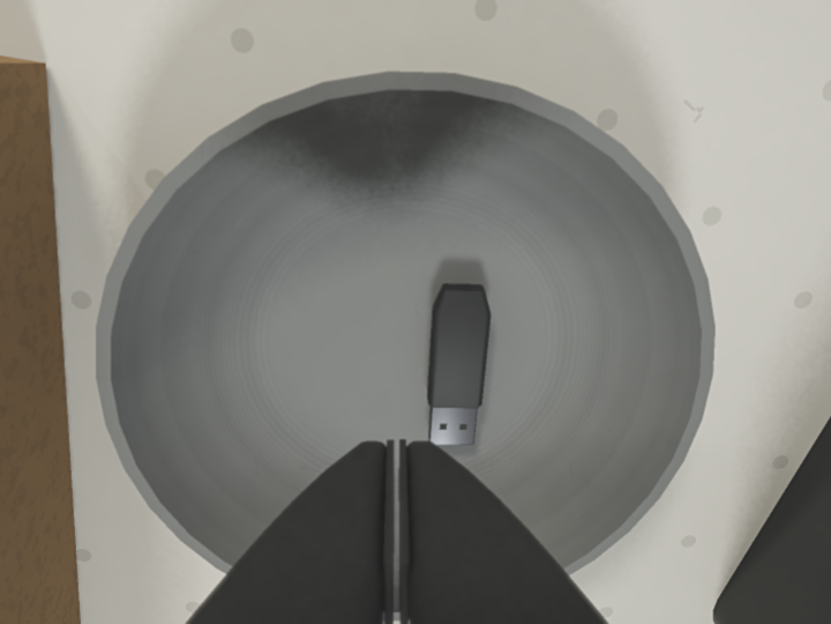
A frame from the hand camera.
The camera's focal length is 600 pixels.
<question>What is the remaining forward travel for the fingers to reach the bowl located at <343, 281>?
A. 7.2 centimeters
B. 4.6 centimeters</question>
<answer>B</answer>
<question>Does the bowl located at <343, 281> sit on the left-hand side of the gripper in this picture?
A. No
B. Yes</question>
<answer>B</answer>
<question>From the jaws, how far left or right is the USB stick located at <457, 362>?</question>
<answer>right: 1.5 centimeters</answer>
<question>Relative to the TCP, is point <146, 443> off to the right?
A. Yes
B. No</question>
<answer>B</answer>
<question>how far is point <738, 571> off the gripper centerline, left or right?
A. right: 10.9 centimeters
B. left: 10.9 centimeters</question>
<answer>A</answer>
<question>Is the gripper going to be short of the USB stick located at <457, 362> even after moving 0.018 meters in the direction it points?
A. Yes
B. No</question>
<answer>A</answer>
